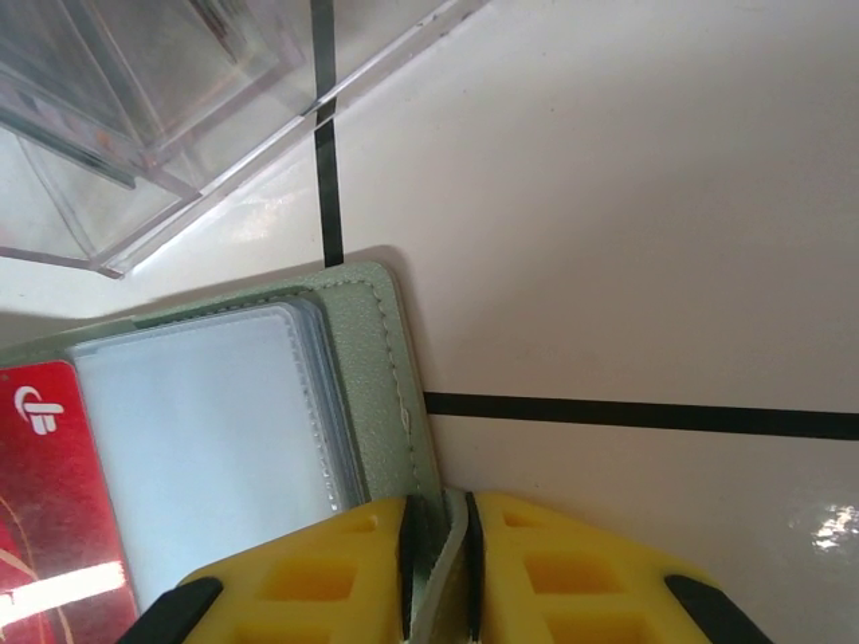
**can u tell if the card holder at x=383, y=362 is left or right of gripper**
left

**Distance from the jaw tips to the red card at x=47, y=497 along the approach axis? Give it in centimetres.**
1.5 cm

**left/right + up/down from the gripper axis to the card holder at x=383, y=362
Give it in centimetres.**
left 1.0 cm, then up 2.5 cm

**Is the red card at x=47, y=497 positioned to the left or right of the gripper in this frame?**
left

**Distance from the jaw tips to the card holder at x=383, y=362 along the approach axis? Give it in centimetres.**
1.3 cm

